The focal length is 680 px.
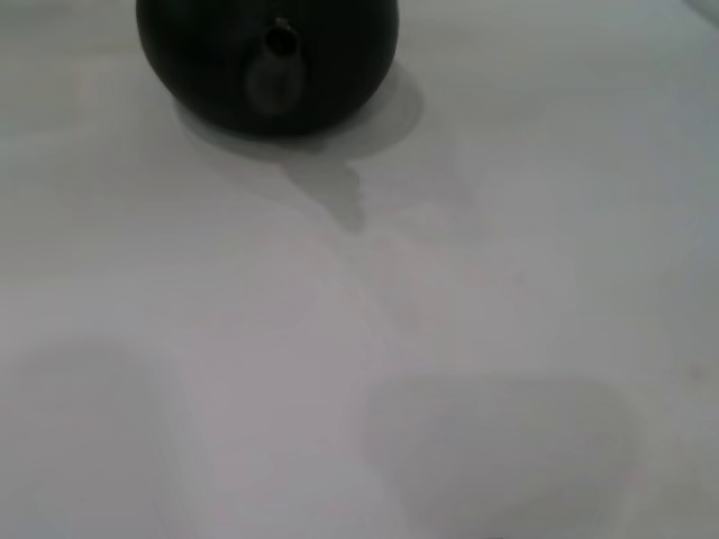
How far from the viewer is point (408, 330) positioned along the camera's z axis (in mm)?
279

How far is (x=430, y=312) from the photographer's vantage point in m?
0.286

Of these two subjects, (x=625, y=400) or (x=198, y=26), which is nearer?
(x=625, y=400)

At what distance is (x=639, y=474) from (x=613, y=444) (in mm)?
13

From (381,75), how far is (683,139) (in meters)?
0.175

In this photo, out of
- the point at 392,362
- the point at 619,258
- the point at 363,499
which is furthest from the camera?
the point at 619,258

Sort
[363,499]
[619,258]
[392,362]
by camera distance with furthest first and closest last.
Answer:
1. [619,258]
2. [392,362]
3. [363,499]

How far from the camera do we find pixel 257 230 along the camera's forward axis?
31.4 centimetres

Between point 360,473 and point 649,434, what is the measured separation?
0.109 meters

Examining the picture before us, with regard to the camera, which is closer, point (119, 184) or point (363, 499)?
point (363, 499)

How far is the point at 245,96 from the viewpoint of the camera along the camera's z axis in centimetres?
31.2

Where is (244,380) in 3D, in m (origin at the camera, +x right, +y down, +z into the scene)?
(-0.047, 0.041, 0.258)

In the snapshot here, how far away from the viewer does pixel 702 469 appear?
0.244 metres

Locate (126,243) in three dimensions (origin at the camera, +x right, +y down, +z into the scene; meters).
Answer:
(-0.107, -0.012, 0.303)

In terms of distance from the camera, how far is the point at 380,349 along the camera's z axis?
272mm

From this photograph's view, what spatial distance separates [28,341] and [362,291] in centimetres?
13.2

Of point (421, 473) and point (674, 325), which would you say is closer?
point (421, 473)

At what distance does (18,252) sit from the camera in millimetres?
295

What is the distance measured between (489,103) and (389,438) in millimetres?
227

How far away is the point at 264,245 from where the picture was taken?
30.7cm

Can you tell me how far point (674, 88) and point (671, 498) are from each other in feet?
0.912

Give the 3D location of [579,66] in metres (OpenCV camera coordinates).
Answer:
(0.133, -0.128, 0.431)

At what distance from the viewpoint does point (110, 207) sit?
31.8cm
